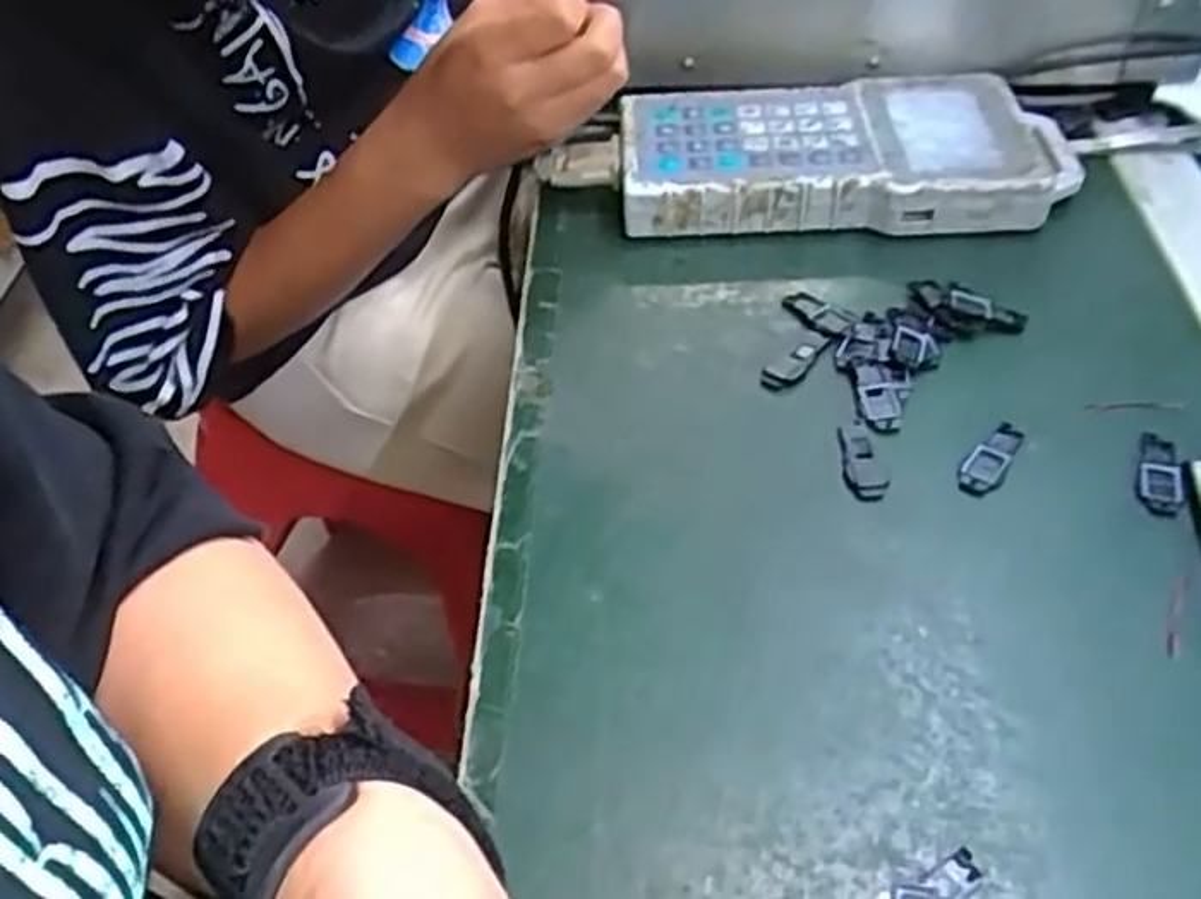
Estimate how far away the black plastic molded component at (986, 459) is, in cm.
42.8
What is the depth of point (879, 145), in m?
0.540
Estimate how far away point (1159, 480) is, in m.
0.417
